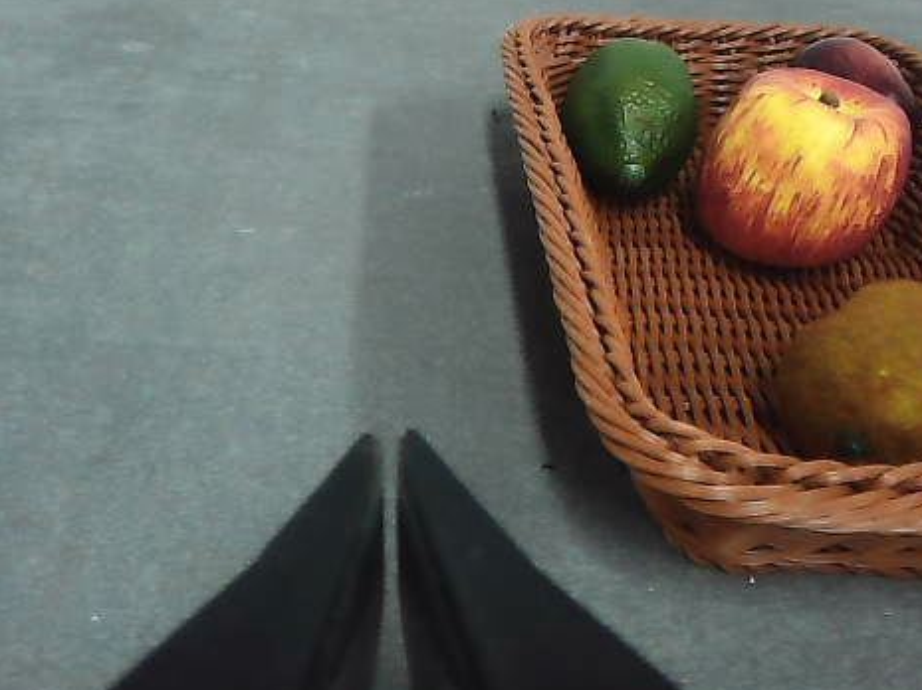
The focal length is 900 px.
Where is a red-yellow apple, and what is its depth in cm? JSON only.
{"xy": [804, 163], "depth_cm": 31.1}
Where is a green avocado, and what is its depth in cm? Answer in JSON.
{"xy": [633, 114], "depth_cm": 35.7}
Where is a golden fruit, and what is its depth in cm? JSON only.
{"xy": [897, 371], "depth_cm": 24.0}
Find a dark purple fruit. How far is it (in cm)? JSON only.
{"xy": [857, 64], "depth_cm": 36.7}
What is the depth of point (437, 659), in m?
0.09
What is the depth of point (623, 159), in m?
0.36
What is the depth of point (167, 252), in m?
0.35
